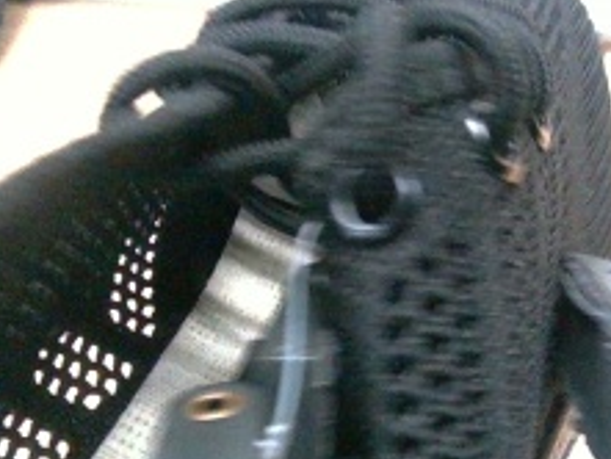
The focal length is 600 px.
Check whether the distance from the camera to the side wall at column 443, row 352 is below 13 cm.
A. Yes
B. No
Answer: A.
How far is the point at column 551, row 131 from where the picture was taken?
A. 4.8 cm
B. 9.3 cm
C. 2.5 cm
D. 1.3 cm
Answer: B.
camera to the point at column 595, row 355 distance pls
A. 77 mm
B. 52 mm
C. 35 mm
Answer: A.
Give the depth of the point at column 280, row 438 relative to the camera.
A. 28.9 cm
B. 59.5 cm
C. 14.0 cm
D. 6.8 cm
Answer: D.
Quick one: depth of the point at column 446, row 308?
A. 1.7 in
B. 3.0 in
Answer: B.
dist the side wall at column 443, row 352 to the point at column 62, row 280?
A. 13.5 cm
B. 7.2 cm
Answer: B.
